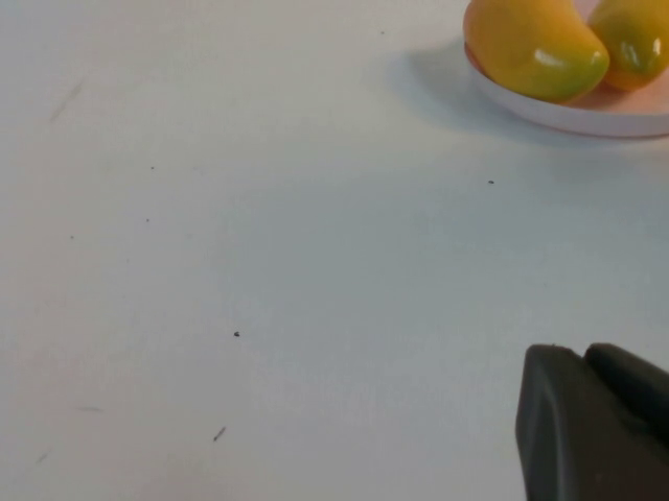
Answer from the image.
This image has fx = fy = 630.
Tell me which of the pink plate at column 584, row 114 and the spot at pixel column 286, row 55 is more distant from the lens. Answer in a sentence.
Between the pink plate at column 584, row 114 and the spot at pixel column 286, row 55, the object deeper in the scene is the spot at pixel column 286, row 55.
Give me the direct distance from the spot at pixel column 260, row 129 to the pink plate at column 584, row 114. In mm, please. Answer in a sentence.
The 3D distance between the spot at pixel column 260, row 129 and the pink plate at column 584, row 114 comes to 174 mm.
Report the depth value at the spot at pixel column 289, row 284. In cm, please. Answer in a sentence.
The depth of the spot at pixel column 289, row 284 is 26.7 cm.
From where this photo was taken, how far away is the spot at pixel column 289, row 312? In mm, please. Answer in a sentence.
From where the picture was taken, the spot at pixel column 289, row 312 is about 255 mm away.
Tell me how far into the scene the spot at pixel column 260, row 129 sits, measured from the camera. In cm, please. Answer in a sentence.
Relative to the camera, the spot at pixel column 260, row 129 sits at a depth of 36.1 cm.
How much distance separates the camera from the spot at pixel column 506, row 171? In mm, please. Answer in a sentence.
The spot at pixel column 506, row 171 lies at roughly 309 mm from the camera.
